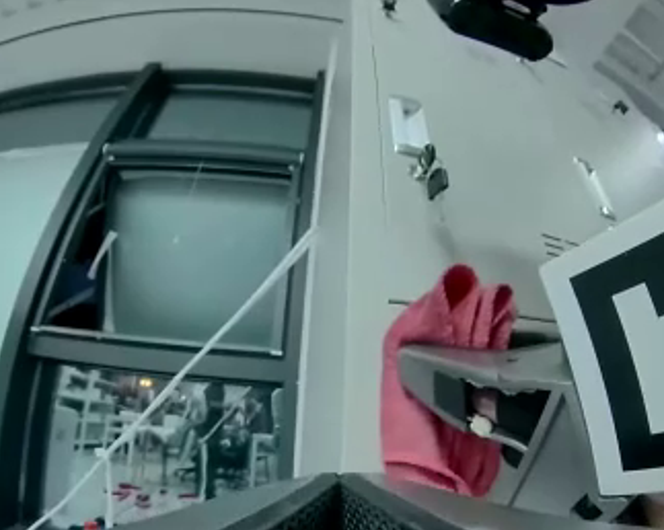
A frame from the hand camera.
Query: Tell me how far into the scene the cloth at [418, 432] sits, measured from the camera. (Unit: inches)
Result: 6 in
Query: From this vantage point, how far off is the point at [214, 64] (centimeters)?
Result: 159 cm
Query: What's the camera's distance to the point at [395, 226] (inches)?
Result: 10 in
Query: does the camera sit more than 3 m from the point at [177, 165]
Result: no
